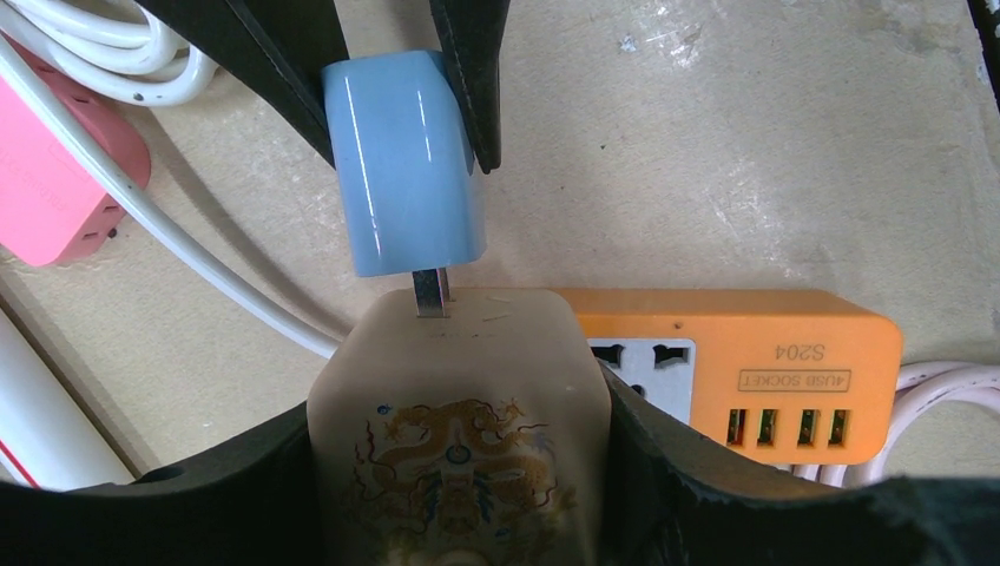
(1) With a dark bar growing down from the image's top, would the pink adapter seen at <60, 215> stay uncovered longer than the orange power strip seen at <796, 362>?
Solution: no
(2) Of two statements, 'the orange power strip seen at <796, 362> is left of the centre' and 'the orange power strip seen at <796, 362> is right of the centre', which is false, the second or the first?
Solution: the first
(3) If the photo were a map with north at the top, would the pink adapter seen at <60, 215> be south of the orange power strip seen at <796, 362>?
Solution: no
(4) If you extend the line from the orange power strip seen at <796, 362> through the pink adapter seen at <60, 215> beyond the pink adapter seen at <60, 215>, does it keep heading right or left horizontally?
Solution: left
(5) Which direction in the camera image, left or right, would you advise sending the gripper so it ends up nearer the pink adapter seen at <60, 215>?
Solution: left
